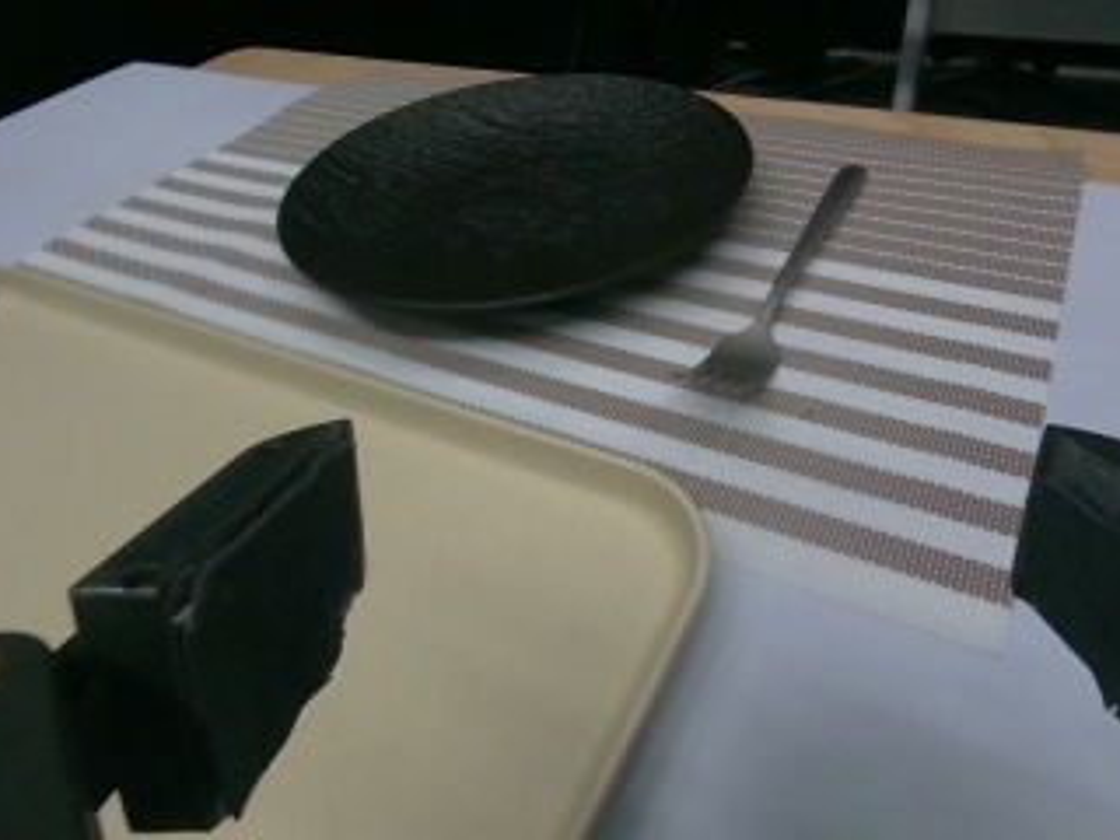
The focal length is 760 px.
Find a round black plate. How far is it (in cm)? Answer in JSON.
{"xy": [523, 190], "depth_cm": 35.1}
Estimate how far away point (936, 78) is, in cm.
188.9
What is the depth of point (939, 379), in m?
0.250
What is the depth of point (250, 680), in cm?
6.8
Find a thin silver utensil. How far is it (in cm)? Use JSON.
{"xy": [733, 376], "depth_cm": 26.0}
